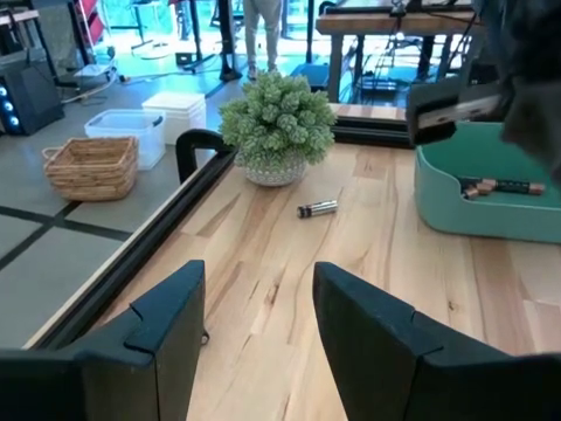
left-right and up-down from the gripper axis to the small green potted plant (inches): 1.9 to the right; 0.2 up
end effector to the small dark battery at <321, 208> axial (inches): 13.6
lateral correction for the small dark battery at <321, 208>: right
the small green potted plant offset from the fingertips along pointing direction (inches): 14.3
